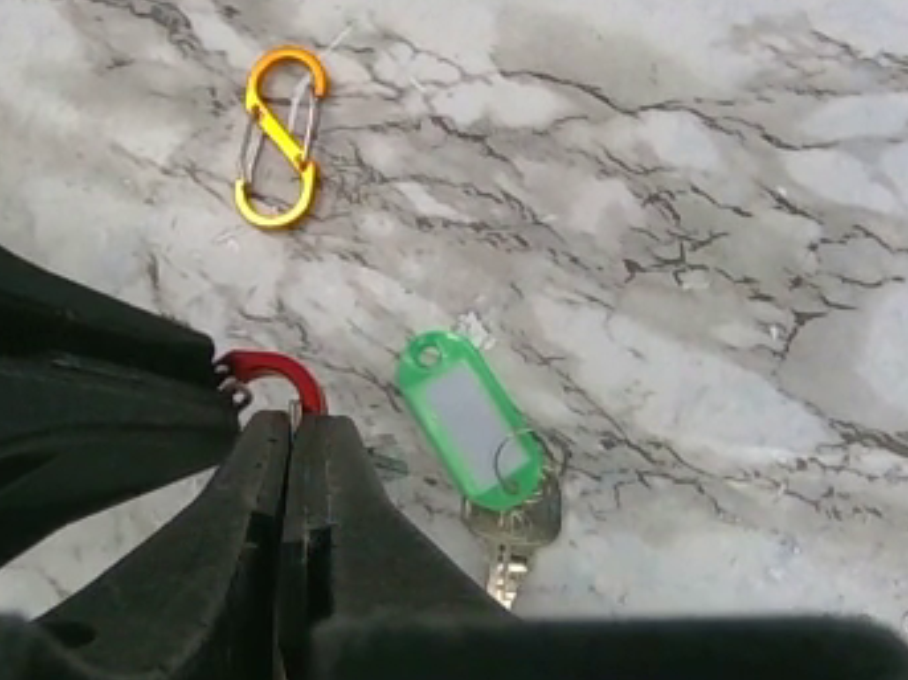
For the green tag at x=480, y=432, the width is 2.3 centimetres.
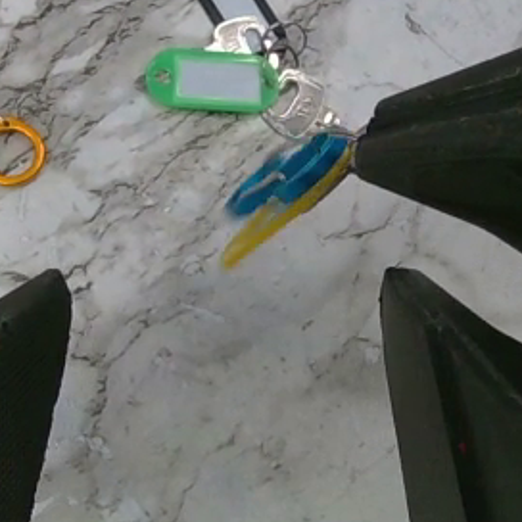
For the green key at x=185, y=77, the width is 2.2 centimetres.
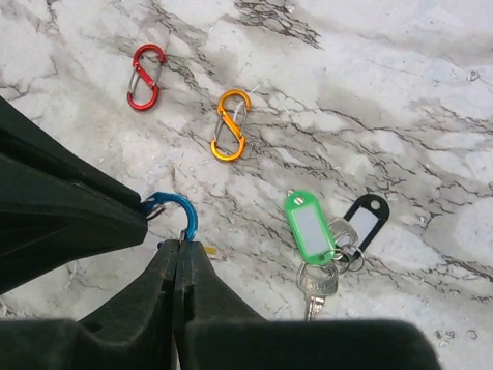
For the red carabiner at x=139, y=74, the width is 2.0 centimetres.
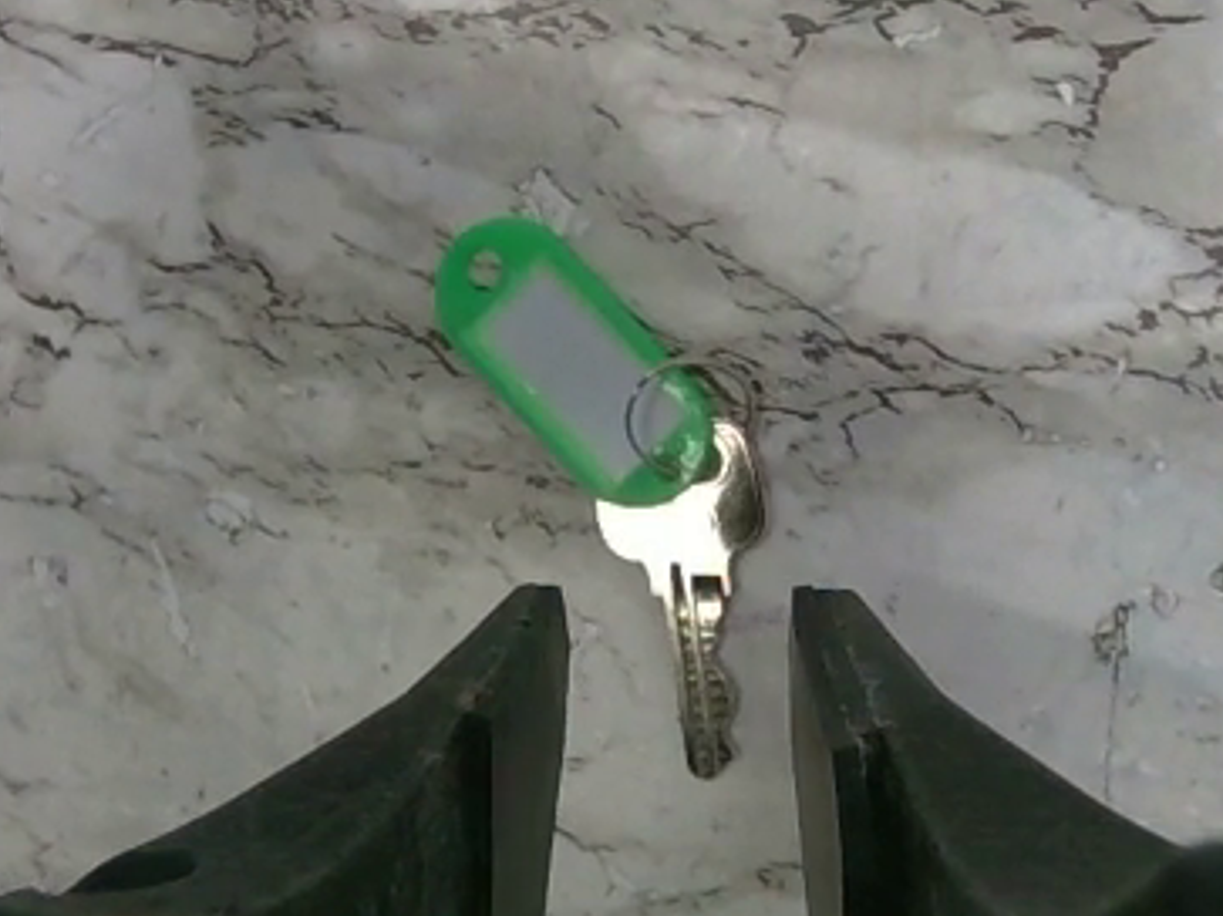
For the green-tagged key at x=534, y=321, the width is 2.1 centimetres.
